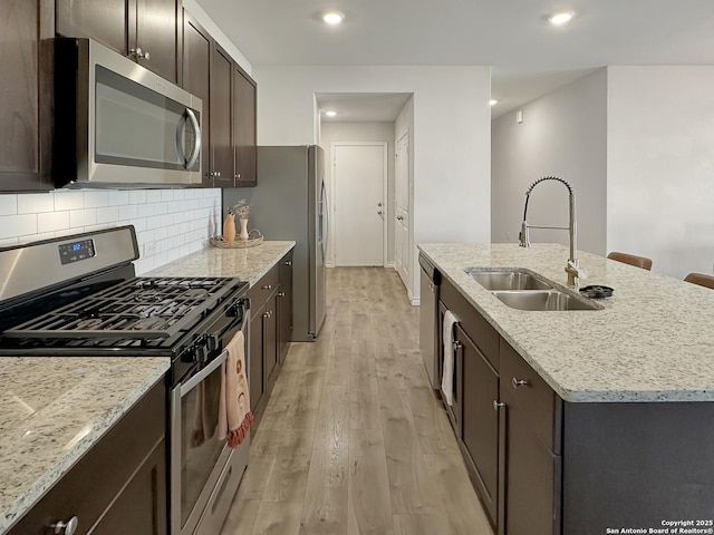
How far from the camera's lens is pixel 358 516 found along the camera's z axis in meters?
2.24

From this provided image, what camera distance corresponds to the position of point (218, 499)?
2.00m

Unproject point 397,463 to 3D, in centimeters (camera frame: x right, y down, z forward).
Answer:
(19, 91, 268)

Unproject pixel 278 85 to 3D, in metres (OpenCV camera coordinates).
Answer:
(-0.83, -1.91, 6.09)

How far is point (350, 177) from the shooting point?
30.9ft

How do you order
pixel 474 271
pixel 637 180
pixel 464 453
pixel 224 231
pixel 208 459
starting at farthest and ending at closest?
pixel 637 180, pixel 224 231, pixel 474 271, pixel 464 453, pixel 208 459

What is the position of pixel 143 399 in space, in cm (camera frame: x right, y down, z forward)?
(-47, 29, 129)

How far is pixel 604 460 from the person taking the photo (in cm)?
128

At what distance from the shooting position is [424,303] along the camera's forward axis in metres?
3.78

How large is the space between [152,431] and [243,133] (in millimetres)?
3069

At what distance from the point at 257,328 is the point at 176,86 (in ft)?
4.11

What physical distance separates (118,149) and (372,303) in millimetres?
4880

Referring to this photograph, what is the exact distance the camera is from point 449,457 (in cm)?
273

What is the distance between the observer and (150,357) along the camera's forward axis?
4.70ft

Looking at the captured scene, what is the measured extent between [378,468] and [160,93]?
5.96 ft

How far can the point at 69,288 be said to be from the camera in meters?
1.95

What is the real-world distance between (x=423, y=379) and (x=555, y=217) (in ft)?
13.9

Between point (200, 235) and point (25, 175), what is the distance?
8.71 ft

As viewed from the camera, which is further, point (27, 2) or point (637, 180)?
point (637, 180)

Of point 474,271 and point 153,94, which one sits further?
point 474,271

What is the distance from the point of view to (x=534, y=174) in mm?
8008

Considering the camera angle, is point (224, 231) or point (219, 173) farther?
point (224, 231)

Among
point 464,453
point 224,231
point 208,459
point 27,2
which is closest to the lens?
point 27,2
